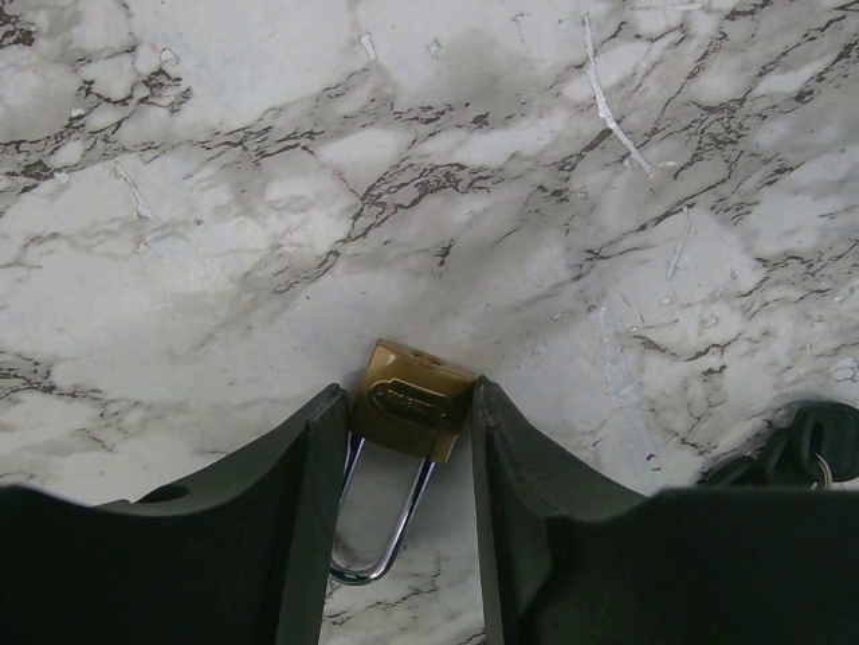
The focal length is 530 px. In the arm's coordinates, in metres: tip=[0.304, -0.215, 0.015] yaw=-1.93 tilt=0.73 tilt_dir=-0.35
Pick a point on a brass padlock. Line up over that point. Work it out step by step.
Brass padlock: at (412, 402)
Where the gripper would land: (408, 395)
Gap right in the picture: about 0.001 m
Gap up in the picture: about -0.001 m
Picture right, in the arm's axes = (cos(yaw), sin(yaw)) = (cos(-1.93), sin(-1.93)) = (-0.352, -0.936)
Picture up, in the arm's axes = (-sin(yaw), cos(yaw)) = (0.936, -0.352)
Move = gap right * picture right + gap up * picture up = 0.001 * (-0.352, -0.936) + (-0.001) * (0.936, -0.352) = (-0.001, -0.001) m
Goal = tip + move = (0.304, -0.215) + (-0.001, -0.001) = (0.303, -0.216) m
Length of the move = sqrt((-0.001)^2 + (-0.001)^2) = 0.001 m
Already lined up (within 0.02 m)? 0.001 < 0.02, so yes
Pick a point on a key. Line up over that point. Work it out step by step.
Key: at (824, 429)
Where the gripper would land: (408, 395)
Gap right in the picture: about 0.115 m
Gap up in the picture: about -0.008 m
Picture right, in the arm's axes = (cos(yaw), sin(yaw)) = (cos(-1.93), sin(-1.93)) = (-0.352, -0.936)
Picture up, in the arm's axes = (-sin(yaw), cos(yaw)) = (0.936, -0.352)
Move = gap right * picture right + gap up * picture up = 0.115 * (-0.352, -0.936) + (-0.008) * (0.936, -0.352) = (-0.048, -0.105) m
Goal = tip + move = (0.304, -0.215) + (-0.048, -0.105) = (0.256, -0.320) m
Length of the move = sqrt((-0.048)^2 + (-0.105)^2) = 0.115 m
Already lined up (within 0.02 m)? 0.115 >= 0.02, so no
